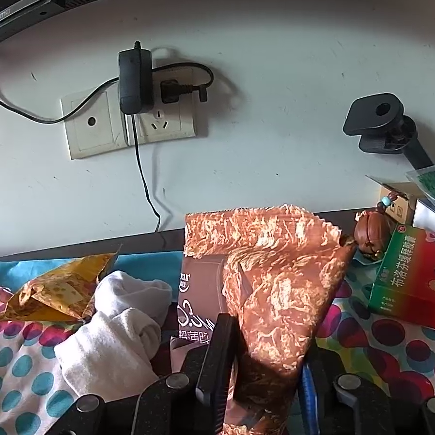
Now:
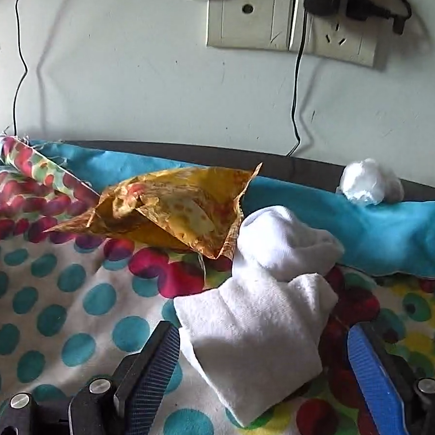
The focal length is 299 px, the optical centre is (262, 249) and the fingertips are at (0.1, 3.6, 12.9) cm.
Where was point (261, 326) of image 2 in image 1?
[96, 348]
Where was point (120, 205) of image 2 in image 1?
[23, 296]
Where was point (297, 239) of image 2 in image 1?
[124, 289]
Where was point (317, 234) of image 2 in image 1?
[145, 283]
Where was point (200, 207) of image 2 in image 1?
[71, 286]
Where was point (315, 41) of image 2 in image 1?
[145, 132]
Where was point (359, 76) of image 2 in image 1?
[189, 147]
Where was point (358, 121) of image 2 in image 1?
[201, 185]
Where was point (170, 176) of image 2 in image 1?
[56, 270]
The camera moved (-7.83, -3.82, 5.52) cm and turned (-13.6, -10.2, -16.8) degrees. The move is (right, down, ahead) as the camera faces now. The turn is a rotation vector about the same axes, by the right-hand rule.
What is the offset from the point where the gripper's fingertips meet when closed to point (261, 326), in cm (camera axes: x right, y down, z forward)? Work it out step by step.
Same point in image 1: (96, 348)
Lens distortion: too large to triangulate
Depth ≈ 12.1 cm
Right of the camera = (x - centre x) × depth / focal length = (261 - 262) × 12.1 / 299 = 0.0 cm
Down from the camera = (y - centre y) × depth / focal length = (326 - 249) × 12.1 / 299 = 3.1 cm
Offset = (right, down, depth) - fingertips = (0.0, 3.1, 12.1) - (0.1, 3.6, 12.9) = (-0.1, -0.5, -0.8) cm
Between the fingers? yes
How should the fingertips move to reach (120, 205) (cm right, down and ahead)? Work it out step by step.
Same point in image 1: (23, 296)
Lens distortion: significant, but it mostly cancels in the depth
Without the rotation = (23, 296) rotated by (13.6, 10.2, 16.8) degrees = (103, 167)
Shift in y = 167 - 205 = -38 px
Pixels from centre = 167 - 249 = -82 px
Depth = (focal length × move down - pixels from centre × move ahead) / shift = (299 × (-3.82) - (-82) × 5.52) / (-38) = (-1142.18 - (-452.64)) / (-38) = -689.54 / (-38) = 18.1 cm
Right of the camera ≈ -9.4 cm
Down from the camera ≈ -2.9 cm
Offset = (right, down, depth) - fingertips = (-9.4, -2.9, 18.1) - (0.1, 3.6, 12.9) = (-9.5, -6.5, 5.2) cm
Between the fingers? no
